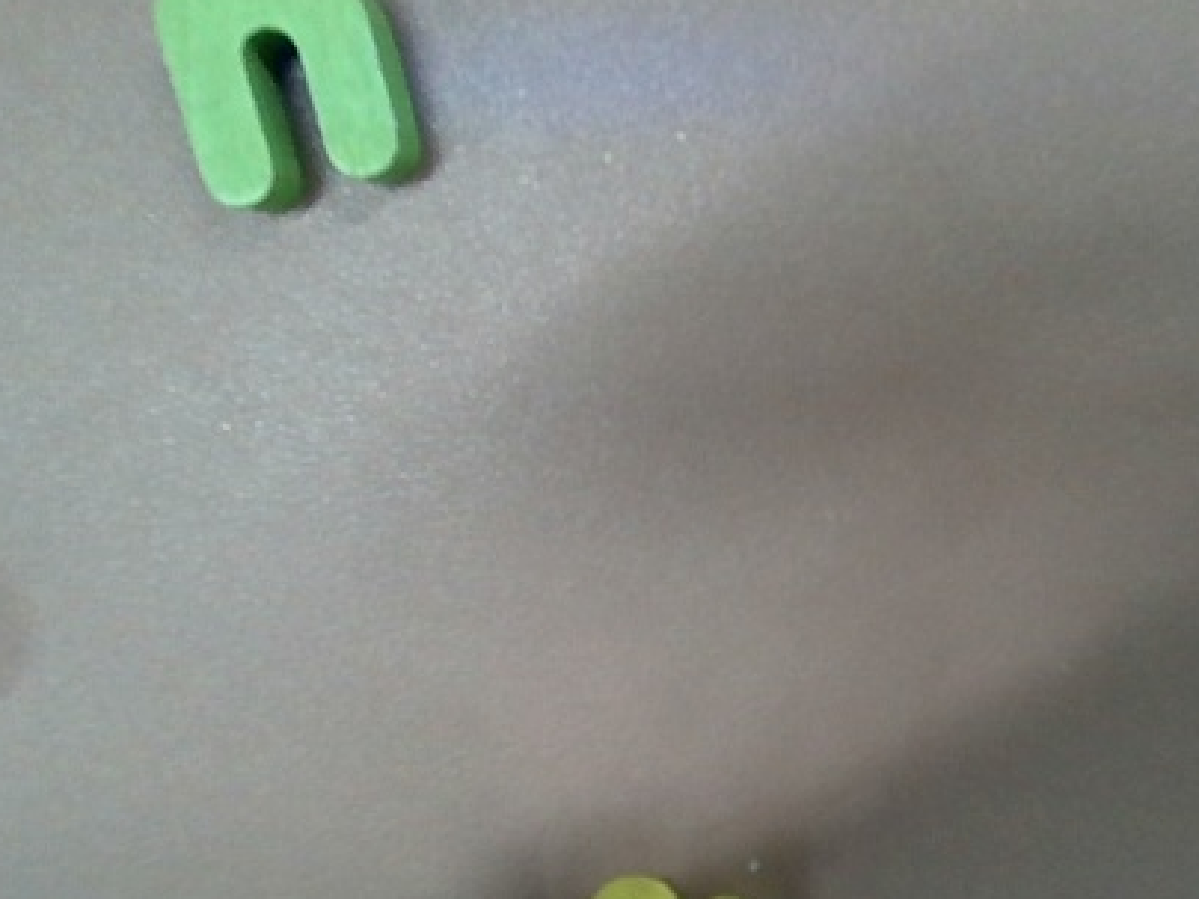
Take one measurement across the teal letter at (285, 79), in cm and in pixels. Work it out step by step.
Actual size ≈ 2.5 cm
Edges: (182, 109), (396, 48)
Size in pixels = √((396 - 182)² + (109 - 48)²) = 223 px
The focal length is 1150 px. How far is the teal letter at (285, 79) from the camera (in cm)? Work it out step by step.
Distance from the camera = focal length · actual size / size in pixels = 1150 · 2.5 / 223 = 12.9 cm
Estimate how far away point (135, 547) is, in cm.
14.7
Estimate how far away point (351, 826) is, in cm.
15.5
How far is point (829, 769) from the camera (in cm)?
15.0
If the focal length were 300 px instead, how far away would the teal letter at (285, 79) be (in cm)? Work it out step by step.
Distance from the camera = focal length · actual size / size in pixels = 300 · 2.5 / 223 = 3.4 cm
